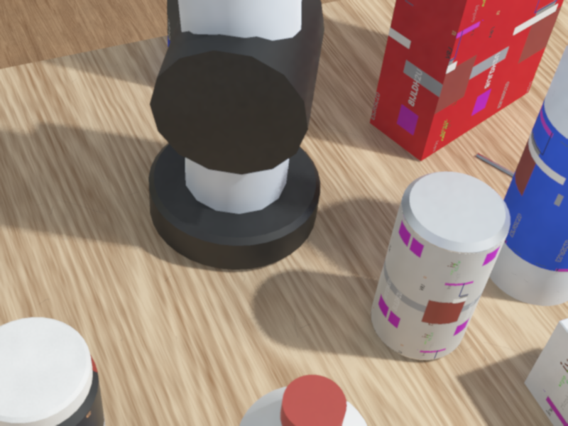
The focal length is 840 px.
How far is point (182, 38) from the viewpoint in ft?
1.66

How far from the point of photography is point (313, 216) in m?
0.62

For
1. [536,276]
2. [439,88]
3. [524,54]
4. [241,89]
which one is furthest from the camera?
[524,54]

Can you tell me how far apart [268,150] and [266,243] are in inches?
3.41

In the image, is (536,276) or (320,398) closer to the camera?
(320,398)

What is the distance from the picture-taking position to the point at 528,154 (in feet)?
1.82

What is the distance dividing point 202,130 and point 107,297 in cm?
14.5

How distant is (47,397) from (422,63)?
0.38 metres

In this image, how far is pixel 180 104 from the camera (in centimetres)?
51.3

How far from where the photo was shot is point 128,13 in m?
2.18

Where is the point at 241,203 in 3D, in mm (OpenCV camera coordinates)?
(-30, -7, 595)

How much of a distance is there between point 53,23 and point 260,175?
67.02 inches

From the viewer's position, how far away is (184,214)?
598 millimetres

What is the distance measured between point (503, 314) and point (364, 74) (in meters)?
0.28

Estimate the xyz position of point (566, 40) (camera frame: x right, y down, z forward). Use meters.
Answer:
(0.284, -0.174, 0.847)

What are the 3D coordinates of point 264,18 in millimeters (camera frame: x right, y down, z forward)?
(-11, -112, 487)

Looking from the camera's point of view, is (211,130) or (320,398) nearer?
(320,398)

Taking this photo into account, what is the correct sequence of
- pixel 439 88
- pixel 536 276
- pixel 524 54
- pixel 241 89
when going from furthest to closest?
pixel 524 54, pixel 439 88, pixel 536 276, pixel 241 89

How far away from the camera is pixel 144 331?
1.871 feet

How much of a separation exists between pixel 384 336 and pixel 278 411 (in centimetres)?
18.2

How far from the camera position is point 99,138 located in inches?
27.27

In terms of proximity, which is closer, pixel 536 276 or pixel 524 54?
pixel 536 276

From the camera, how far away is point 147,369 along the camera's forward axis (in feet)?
1.81
